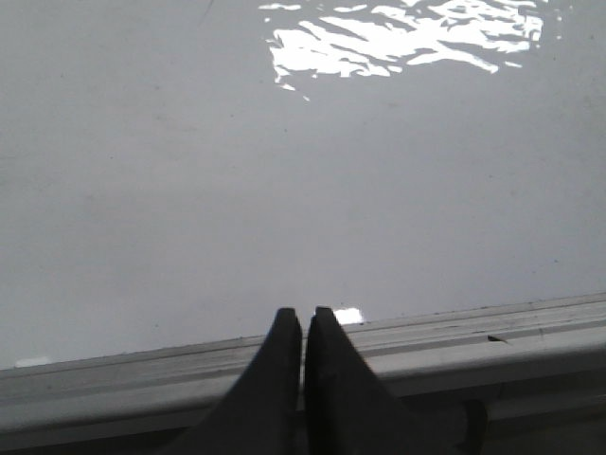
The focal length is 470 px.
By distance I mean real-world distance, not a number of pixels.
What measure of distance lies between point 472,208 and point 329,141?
0.211 feet

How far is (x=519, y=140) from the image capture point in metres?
0.194

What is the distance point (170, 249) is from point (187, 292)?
0.018 m

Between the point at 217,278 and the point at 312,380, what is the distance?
0.097 metres

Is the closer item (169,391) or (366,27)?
(169,391)

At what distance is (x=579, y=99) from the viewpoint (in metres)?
0.197

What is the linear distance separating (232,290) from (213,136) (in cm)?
6.3

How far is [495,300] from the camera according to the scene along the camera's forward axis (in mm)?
184

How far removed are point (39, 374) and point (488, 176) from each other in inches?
7.31

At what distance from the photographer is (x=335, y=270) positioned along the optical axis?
0.608ft

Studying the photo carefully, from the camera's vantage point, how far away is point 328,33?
20.0 cm

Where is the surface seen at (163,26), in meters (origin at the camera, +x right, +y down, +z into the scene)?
(-0.059, -0.077, 0.197)

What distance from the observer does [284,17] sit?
0.200m

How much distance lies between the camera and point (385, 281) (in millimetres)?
185

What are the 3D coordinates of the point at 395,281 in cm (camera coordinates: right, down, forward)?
(3.6, 2.9, 18.5)

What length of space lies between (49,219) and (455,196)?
163 mm

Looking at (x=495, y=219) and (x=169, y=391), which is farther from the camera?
(x=495, y=219)

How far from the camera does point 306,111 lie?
0.639ft

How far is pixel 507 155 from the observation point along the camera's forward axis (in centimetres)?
19.3

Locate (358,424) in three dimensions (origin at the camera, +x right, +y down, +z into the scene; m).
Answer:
(0.008, 0.031, 0.068)
